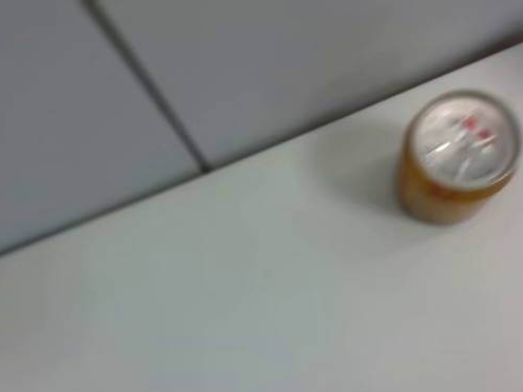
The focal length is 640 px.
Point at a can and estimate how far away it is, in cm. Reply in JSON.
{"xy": [463, 139], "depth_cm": 37.0}
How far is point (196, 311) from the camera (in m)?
0.450
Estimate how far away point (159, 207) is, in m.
0.474
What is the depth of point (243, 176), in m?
0.466
